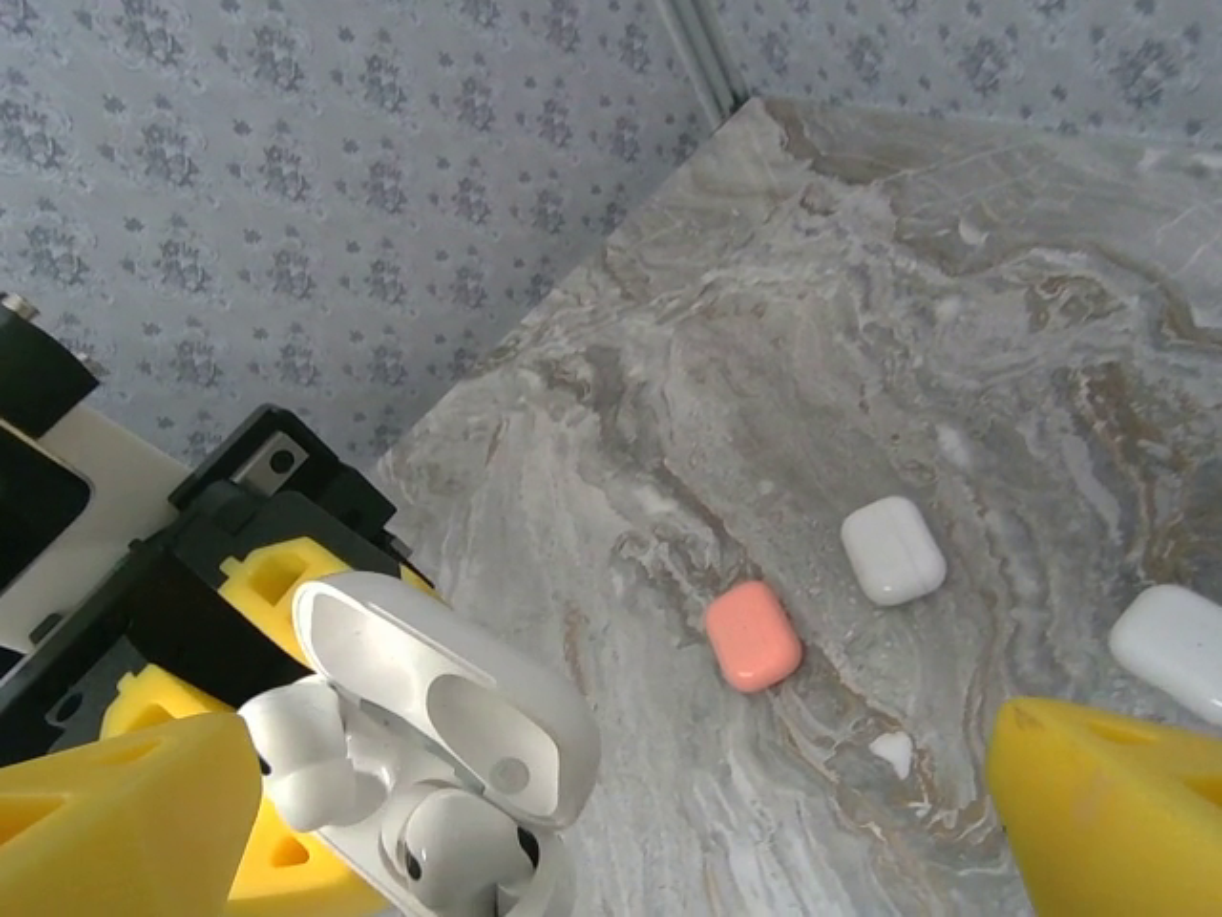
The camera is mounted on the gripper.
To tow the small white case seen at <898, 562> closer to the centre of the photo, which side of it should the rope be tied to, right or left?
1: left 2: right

1

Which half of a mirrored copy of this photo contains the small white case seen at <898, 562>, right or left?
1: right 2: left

2

